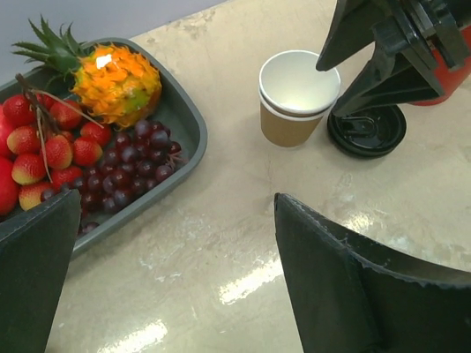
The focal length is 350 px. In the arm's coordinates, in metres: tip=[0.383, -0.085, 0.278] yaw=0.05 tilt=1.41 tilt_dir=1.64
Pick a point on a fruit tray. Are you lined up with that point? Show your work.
Fruit tray: pixel (196, 130)
Going straight down, the gripper lands at: (210, 296)
Gap right in the picture ≈ -0.010 m
Gap up in the picture ≈ 0.182 m
Picture right, in the arm's axes = (cos(yaw), sin(yaw)) = (cos(0.05), sin(0.05)) = (0.999, 0.050)
Picture up, in the arm's axes = (-sin(yaw), cos(yaw)) = (-0.050, 0.999)
Move = gap right * picture right + gap up * picture up = -0.010 * (0.999, 0.050) + 0.182 * (-0.050, 0.999) = (-0.019, 0.181) m
New position = tip + move = (0.383, -0.085) + (-0.019, 0.181) = (0.364, 0.096) m
Distance to move = sqrt((-0.019)^2 + 0.181^2) = 0.182 m
Lined up (within 0.02 m)? 0.182 >= 0.02, so no
